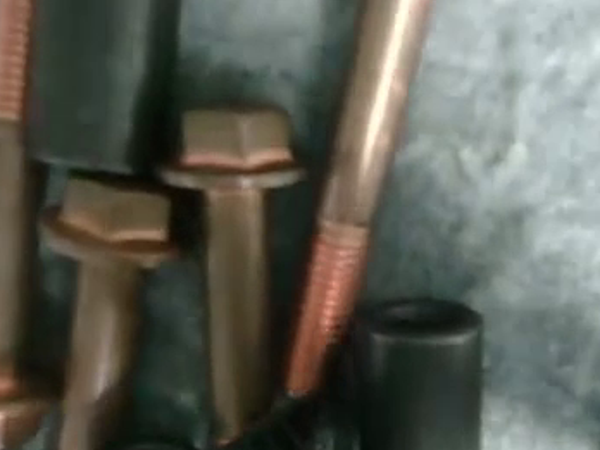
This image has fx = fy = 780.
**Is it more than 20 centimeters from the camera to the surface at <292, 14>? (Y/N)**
N

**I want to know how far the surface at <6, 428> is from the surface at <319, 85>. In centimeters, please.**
6.9 centimeters

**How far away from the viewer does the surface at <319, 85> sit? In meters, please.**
0.115 meters

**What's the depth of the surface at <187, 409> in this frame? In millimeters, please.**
130 millimeters

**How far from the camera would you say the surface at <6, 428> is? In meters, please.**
0.121 meters

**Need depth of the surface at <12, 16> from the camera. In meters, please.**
0.115 meters

